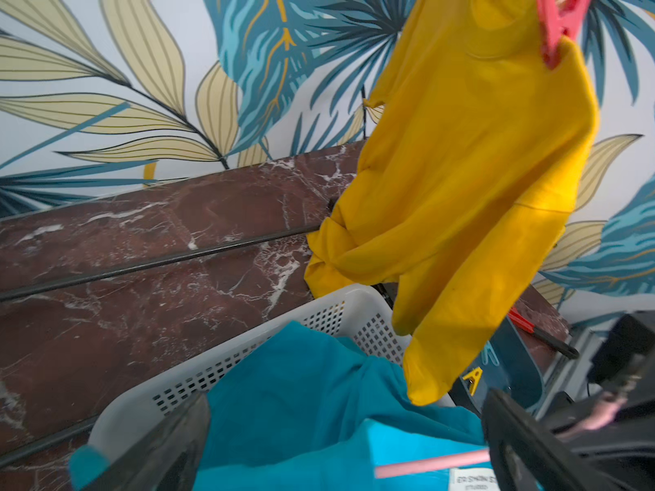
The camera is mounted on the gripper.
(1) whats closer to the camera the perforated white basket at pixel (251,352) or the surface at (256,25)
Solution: The closer one is the perforated white basket at pixel (251,352).
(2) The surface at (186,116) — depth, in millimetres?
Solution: 527 mm from the camera.
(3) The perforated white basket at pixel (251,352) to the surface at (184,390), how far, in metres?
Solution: Roughly 0.082 m.
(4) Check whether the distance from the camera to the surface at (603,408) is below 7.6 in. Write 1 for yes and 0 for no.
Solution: 1
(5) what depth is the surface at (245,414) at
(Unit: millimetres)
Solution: Maybe 304 mm.
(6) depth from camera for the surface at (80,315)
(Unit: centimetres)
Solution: I'd estimate 40.9 cm.
